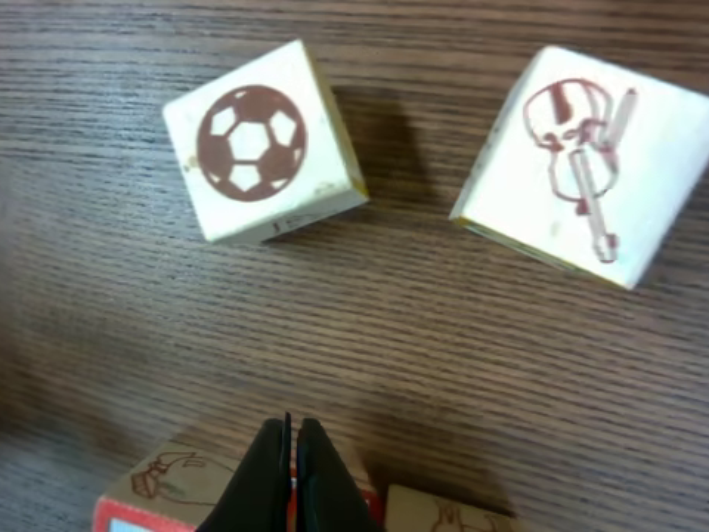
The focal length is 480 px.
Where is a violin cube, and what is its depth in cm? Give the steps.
Location: (590, 163)
Endpoints: (549, 260), (635, 72)
Apparent size = sqrt((635 - 549)^2 + (260 - 72)^2) = 207 px
Actual size ≈ 3.1 cm
Distance from the camera = focal length * actual size / apparent size = 480 * 3.1 / 207 = 7.2 cm
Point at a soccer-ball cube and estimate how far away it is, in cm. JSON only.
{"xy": [265, 144], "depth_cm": 8.7}
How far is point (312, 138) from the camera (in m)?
0.085
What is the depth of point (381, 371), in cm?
11.5
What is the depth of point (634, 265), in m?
0.073
